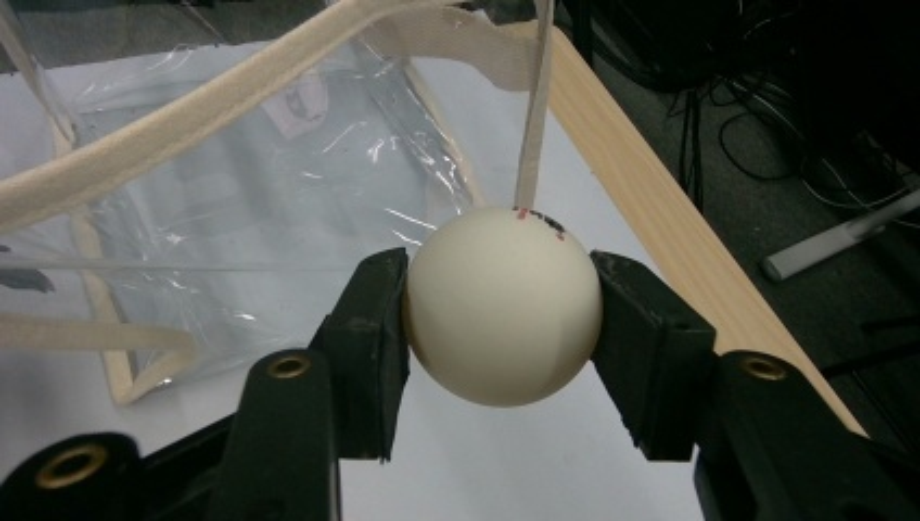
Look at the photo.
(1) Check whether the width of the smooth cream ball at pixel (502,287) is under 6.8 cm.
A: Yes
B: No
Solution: A
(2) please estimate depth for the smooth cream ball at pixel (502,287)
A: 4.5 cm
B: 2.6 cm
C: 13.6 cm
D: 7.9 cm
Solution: D
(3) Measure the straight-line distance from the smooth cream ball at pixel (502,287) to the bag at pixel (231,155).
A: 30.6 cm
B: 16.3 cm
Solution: A
